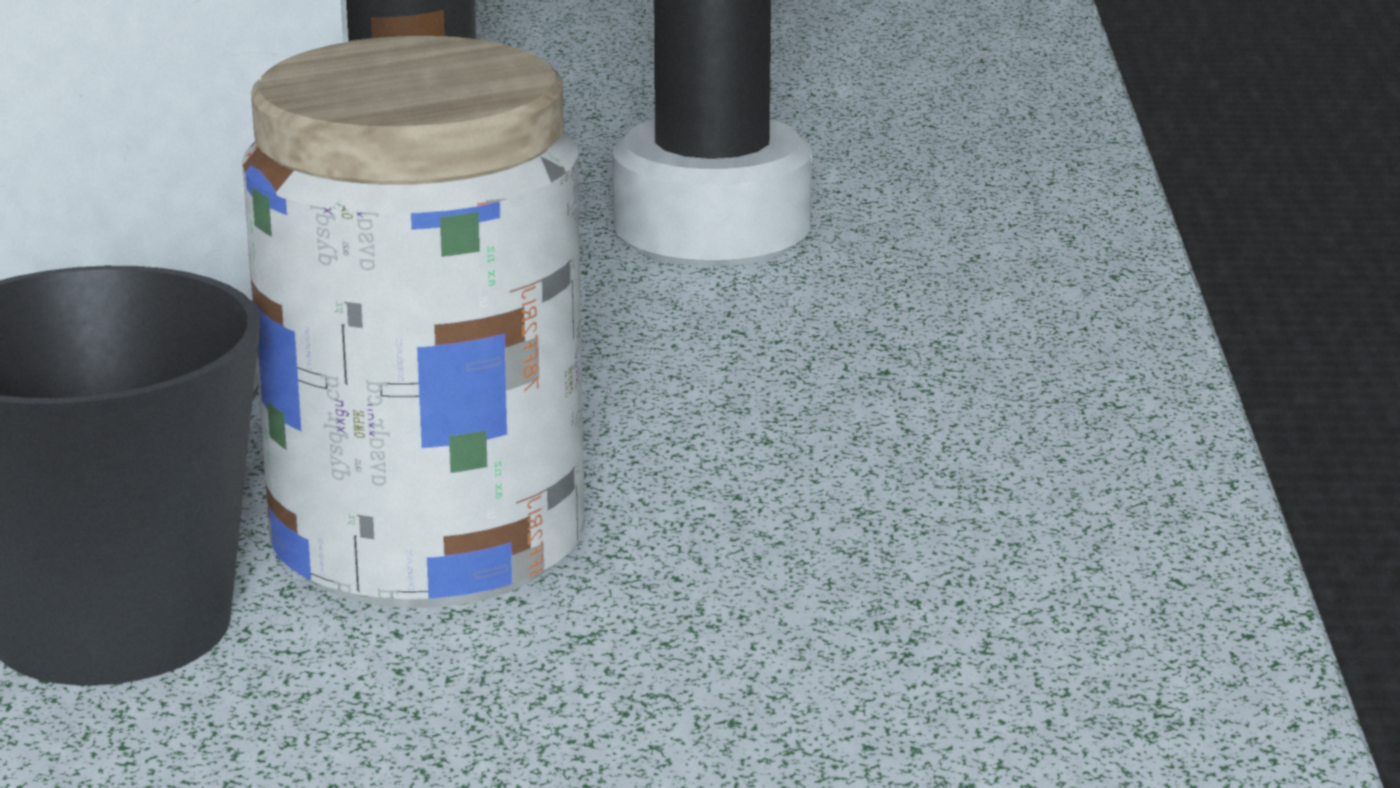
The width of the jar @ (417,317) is three inches.
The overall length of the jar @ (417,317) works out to six inches.
